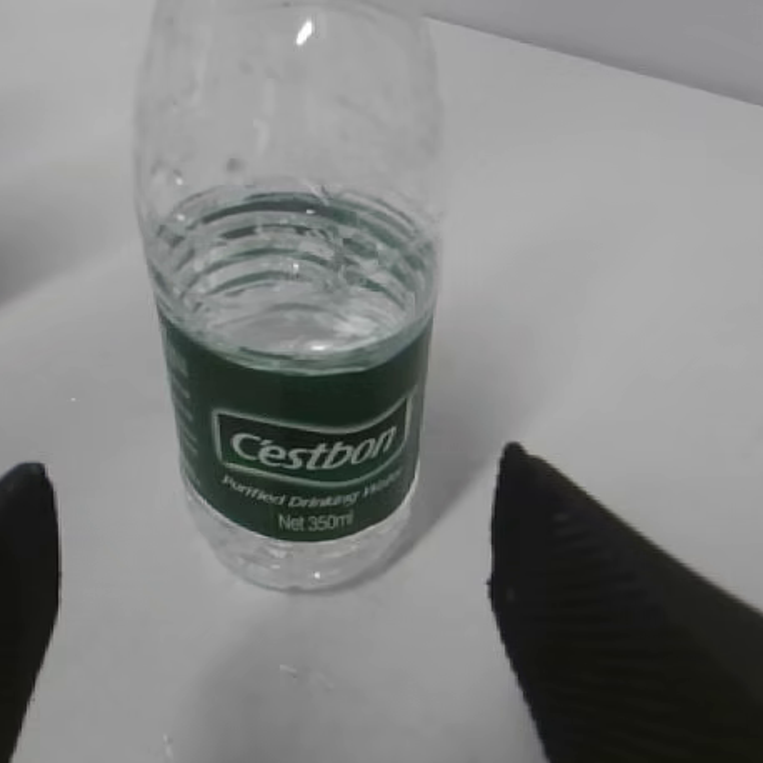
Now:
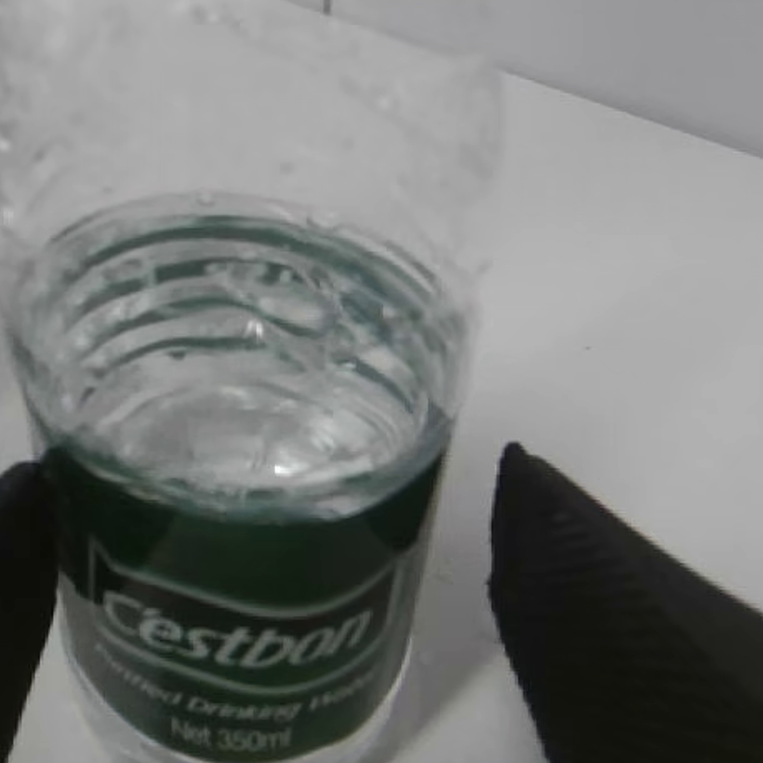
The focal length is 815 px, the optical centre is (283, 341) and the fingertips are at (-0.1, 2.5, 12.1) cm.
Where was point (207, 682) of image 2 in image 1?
[301, 484]
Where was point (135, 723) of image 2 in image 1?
[252, 524]
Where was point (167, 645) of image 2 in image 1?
[276, 463]
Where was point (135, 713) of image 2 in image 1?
[253, 517]
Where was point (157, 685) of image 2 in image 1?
[269, 493]
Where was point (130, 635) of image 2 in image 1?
[252, 460]
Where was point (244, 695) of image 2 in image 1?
[323, 490]
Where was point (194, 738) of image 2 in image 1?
[293, 526]
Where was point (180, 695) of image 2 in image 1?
[284, 497]
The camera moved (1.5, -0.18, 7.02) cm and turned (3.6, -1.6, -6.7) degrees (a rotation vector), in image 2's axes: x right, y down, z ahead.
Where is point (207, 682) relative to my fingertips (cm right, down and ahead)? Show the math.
Match in image 1: (301, 484)
Lens distortion: small
Without the rotation = (301, 484) rotated by (-3.6, 1.6, 6.7) degrees = (304, 540)
Parallax in y = 540 - 682 = -142 px
Pixels from centre = 540 - 341 = 199 px
Depth = (focal length * move down - pixels from centre * move ahead) / parallax = (815 * (-0.18) - 199 * 7.02) / (-142) = (-146.7 - 1396.98) / (-142) = -1543.68 / (-142) = 10.9 cm
Right of the camera = (x - centre x) * depth / focal length = (207 - 283) * 10.9 / 815 = -1.0 cm
Down from the camera = (y - centre y) * depth / focal length = (682 - 341) * 10.9 / 815 = 4.6 cm
Offset = (right, down, depth) - fingertips = (-1.0, 4.6, 10.9) - (-0.1, 2.5, 12.1) = (-0.9, 2.1, -1.2) cm
Between the fingers? maybe
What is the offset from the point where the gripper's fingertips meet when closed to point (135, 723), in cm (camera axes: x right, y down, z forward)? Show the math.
Match in image 1: (252, 524)
Lens distortion: small
Without the rotation = (252, 524) rotated by (-3.6, 1.6, 6.7) degrees = (250, 575)
Parallax in y = 575 - 723 = -148 px
Pixels from centre = 575 - 341 = 234 px
Depth = (focal length * move down - pixels from centre * move ahead) / parallax = (815 * (-0.18) - 234 * 7.02) / (-148) = (-146.7 - 1642.68) / (-148) = -1789.38 / (-148) = 12.1 cm
Right of the camera = (x - centre x) * depth / focal length = (135 - 283) * 12.1 / 815 = -2.2 cm
Down from the camera = (y - centre y) * depth / focal length = (723 - 341) * 12.1 / 815 = 5.7 cm
Offset = (right, down, depth) - fingertips = (-2.2, 5.7, 12.1) - (-0.1, 2.5, 12.1) = (-2.1, 3.2, 0.0) cm
Between the fingers? no
